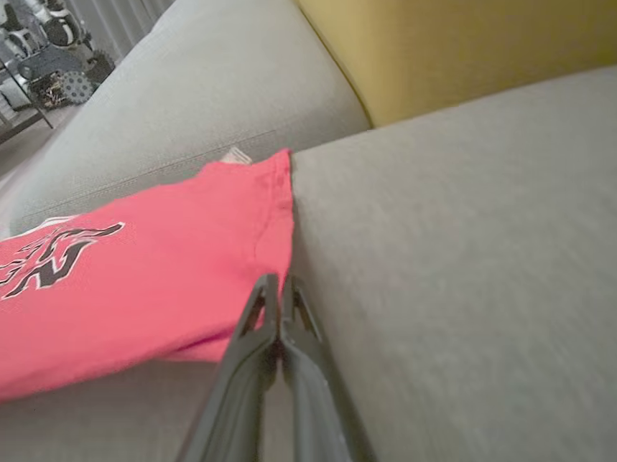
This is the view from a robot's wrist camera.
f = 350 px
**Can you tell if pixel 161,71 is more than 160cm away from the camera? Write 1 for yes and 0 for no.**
0

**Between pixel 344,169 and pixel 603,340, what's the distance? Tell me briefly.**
Around 17.8cm, point to point.

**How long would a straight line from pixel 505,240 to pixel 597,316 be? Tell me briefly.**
Roughly 5.0cm in a straight line.

